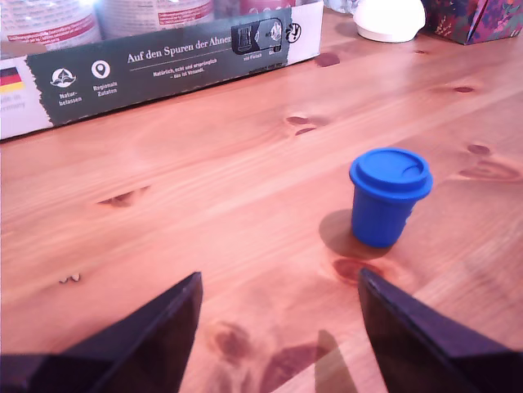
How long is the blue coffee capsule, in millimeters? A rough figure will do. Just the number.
46
